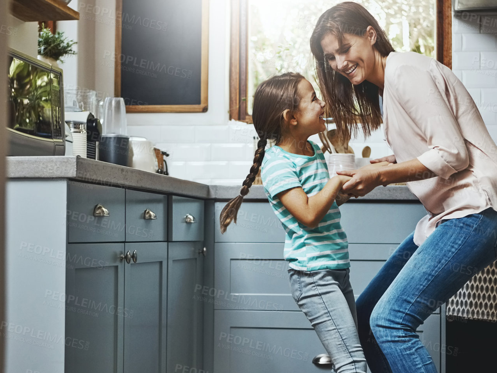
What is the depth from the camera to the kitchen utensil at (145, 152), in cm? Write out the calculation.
Opposite edges: (143, 137), (143, 170)
Actual span parallel to the image plane ≈ 12.7 cm
Apparent span = 170 − 137 = 33 px
Focal length ≈ 620 px
Distance = focal length × actual span / apparent span = 620 × 12.7 / 33 = 238.6 cm
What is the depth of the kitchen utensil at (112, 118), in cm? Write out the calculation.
Opposite edges: (114, 97), (114, 134)
Actual span parallel to the image plane ≈ 15.4 cm
Apparent span = 134 − 97 = 37 px
Distance = focal length × actual span / apparent span = 620 × 15.4 / 37 = 258.1 cm
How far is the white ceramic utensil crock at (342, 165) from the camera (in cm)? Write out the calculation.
Opposite edges: (328, 165), (355, 165)
Actual span parallel to the image plane ≈ 10.9 cm
Apparent span = 355 − 328 = 27 px
Distance = focal length × actual span / apparent span = 620 × 10.9 / 27 = 250.3 cm
